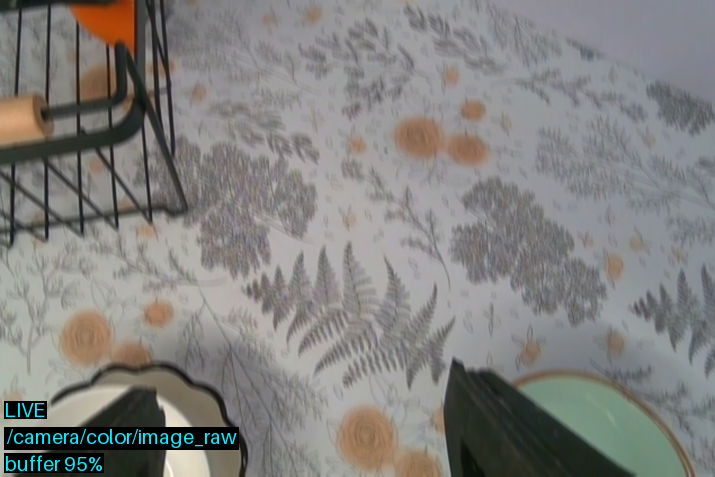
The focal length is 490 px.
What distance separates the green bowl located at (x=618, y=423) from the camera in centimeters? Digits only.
27
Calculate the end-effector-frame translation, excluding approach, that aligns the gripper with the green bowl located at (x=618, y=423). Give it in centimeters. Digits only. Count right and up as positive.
(18, -14)
